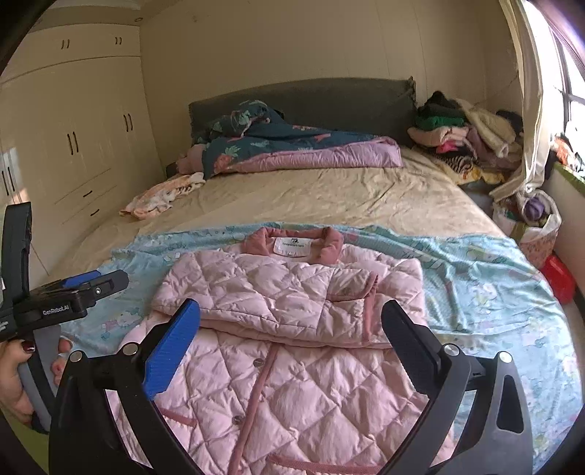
The range from the camera to the pink quilted jacket @ (293, 347) is 0.31 metres.
Comparing the darker pink collar @ (331, 245) with the grey headboard @ (329, 102), the object at greater depth is the grey headboard.
Pixel (308, 122) sits 1.71 metres from the camera.
The depth of pixel (126, 253) is 0.61 metres.
The straight-line distance between the pink quilted jacket @ (293, 347) and the grey headboard @ (329, 102) is 1.88 metres.
